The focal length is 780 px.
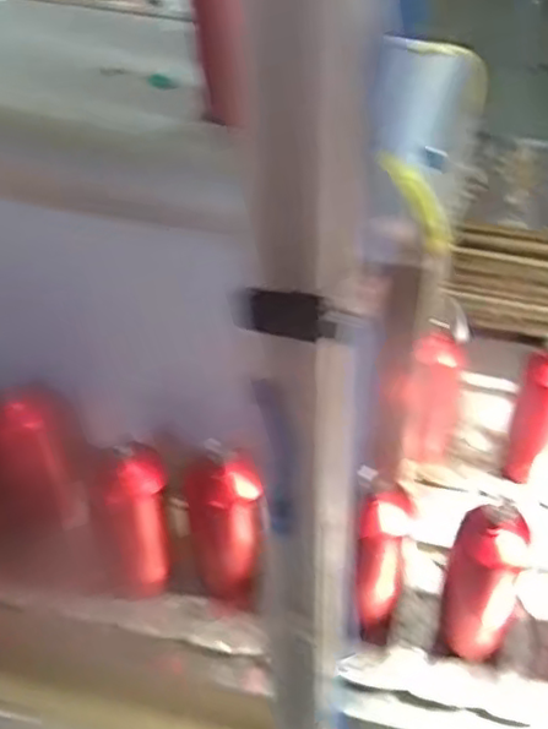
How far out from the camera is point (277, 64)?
263 mm

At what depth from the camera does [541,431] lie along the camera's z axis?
91.6cm

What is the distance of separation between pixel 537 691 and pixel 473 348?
5.341 ft

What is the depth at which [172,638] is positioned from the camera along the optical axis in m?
0.828

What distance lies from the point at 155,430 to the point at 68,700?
293 millimetres

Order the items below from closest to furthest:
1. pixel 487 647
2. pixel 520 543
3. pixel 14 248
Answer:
pixel 520 543, pixel 487 647, pixel 14 248

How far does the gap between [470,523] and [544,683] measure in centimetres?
21.1

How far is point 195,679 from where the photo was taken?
2.683 feet

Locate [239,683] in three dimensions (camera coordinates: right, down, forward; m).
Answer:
(-0.030, 0.324, 0.802)

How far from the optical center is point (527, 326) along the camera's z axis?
215.3 centimetres

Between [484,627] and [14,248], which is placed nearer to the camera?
[484,627]

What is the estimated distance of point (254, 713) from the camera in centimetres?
79.6

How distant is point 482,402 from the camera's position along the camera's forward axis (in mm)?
1034

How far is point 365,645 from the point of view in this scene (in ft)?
2.593

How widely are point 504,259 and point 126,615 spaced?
155.9cm

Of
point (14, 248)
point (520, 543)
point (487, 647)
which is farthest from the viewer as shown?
point (14, 248)

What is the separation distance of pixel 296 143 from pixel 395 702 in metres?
0.638

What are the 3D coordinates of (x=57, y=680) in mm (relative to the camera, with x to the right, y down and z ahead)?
(-219, 331, 850)

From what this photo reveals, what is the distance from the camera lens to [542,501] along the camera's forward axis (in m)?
0.941

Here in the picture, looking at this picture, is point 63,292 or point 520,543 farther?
point 63,292

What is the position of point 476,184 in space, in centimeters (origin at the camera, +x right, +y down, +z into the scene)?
(55.1, -48.1, 204.6)
